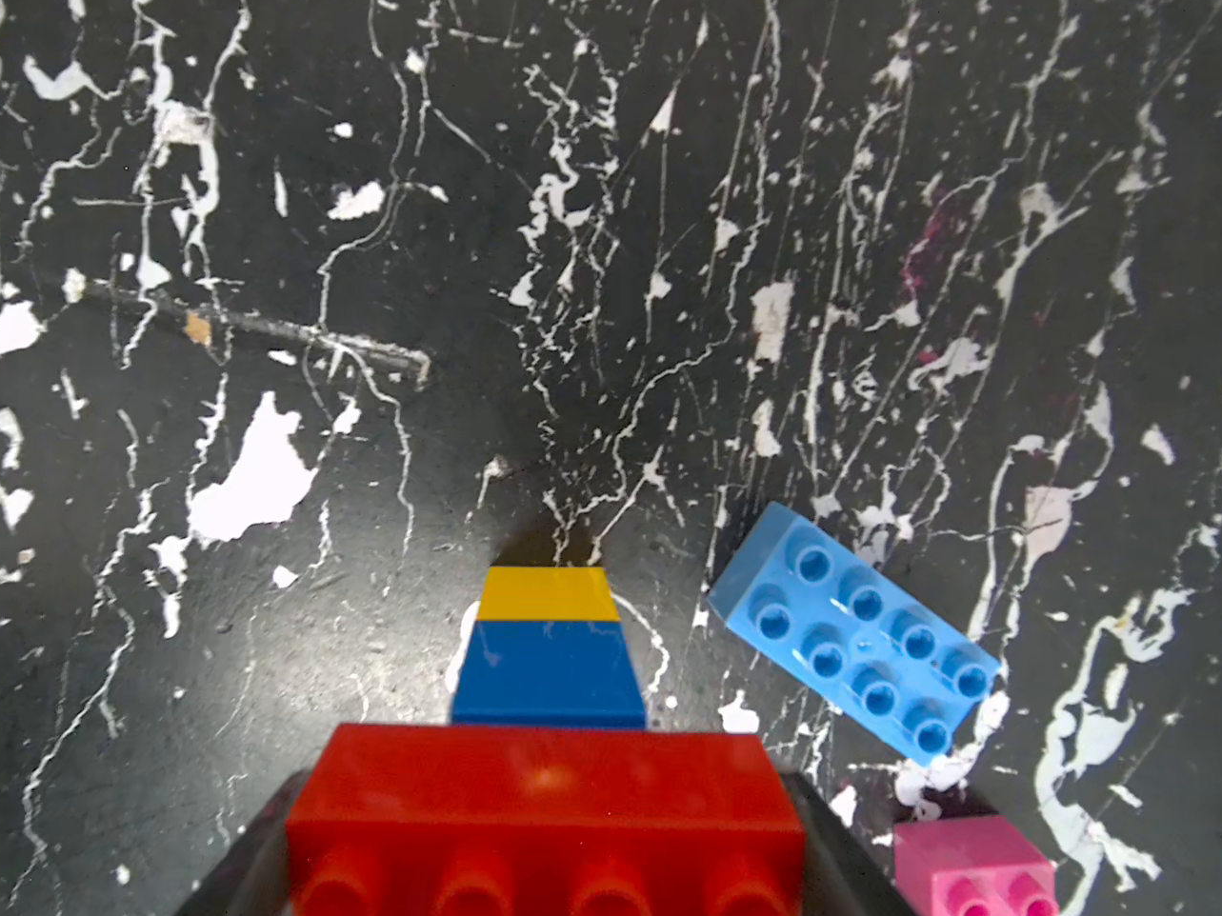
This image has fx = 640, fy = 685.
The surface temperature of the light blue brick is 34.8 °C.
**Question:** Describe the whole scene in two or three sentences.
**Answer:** A dark, worn-looking surface is covered in white streaks, cracks and patches. A large red brick fills the bottom of the view, with blue and yellow blocks just beyond it. A light blue brick lies to the right, and part of a pink brick shows in the lower right corner.

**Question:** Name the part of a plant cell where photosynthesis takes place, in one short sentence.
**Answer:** Photosynthesis takes place in the chloroplasts.

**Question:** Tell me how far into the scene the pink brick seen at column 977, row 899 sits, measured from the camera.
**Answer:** That's 6.4 in.

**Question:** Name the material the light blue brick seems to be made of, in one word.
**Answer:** Plastic

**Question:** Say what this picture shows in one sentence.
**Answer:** It shows several colourful toy building bricks on or above a dark surface with white marks and cracks.

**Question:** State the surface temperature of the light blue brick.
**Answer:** The surface temperature of the light blue brick is 34.8 °C.

